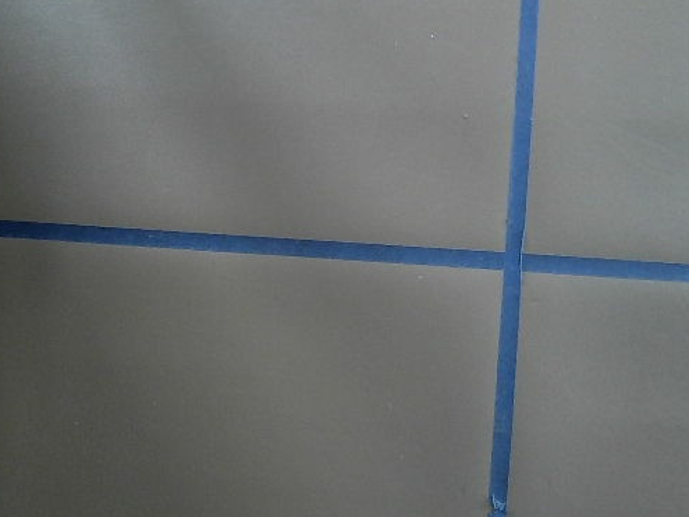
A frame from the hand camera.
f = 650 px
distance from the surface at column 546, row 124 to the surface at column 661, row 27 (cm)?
8.2 centimetres
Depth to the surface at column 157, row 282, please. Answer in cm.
36.2 centimetres
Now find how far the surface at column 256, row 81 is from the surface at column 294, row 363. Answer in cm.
15.9 centimetres
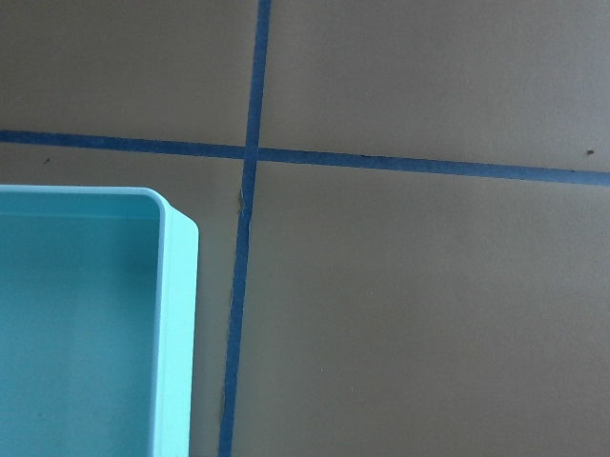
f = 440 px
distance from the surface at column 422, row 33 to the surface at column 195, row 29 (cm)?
18.2 centimetres
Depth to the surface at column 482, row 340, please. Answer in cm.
33.8 centimetres
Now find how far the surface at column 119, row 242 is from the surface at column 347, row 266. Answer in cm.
17.7 centimetres
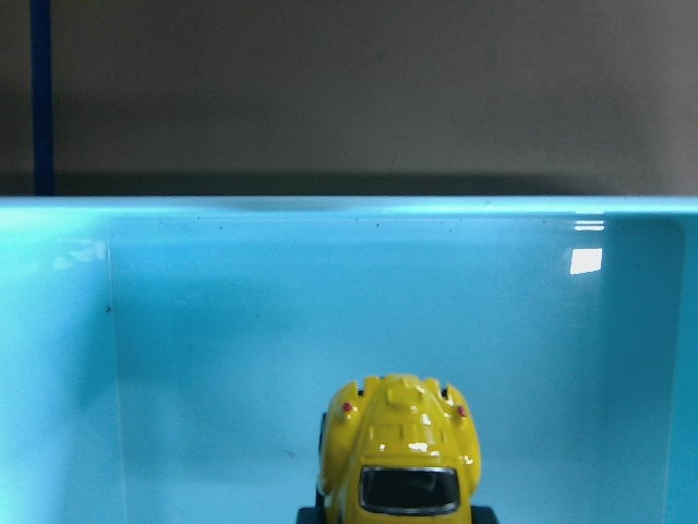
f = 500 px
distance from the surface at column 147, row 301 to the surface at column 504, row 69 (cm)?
21.7 centimetres
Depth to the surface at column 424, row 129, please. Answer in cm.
25.5 centimetres
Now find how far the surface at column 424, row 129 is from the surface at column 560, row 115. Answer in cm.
6.9 centimetres
